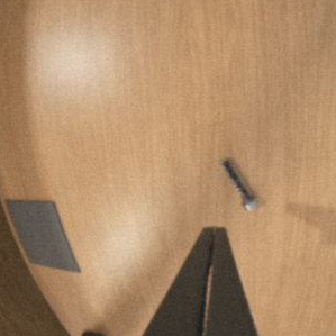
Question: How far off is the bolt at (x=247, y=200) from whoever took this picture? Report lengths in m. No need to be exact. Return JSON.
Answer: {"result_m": 0.21}

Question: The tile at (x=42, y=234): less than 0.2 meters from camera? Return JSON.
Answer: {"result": false}

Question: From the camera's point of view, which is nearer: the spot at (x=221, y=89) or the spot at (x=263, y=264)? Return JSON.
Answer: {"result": "spot at (x=221, y=89)"}

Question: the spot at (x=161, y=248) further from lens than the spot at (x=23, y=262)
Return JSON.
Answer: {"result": false}

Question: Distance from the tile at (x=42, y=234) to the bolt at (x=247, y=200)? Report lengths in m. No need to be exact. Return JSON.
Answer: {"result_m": 0.28}

